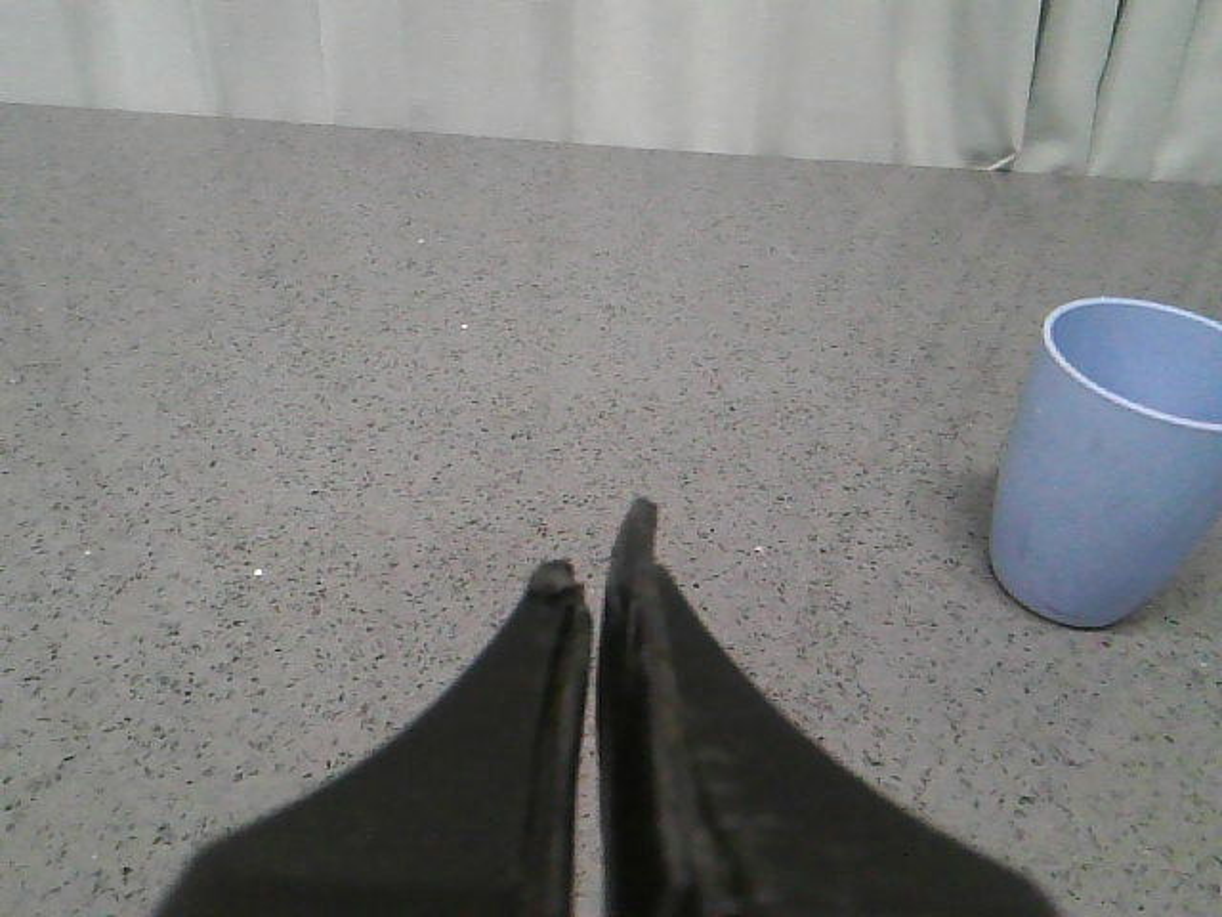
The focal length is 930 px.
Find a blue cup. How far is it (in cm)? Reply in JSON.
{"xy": [1110, 482], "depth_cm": 30.5}
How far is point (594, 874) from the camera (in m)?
0.28
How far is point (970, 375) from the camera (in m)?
0.49
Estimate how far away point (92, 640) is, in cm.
32.5
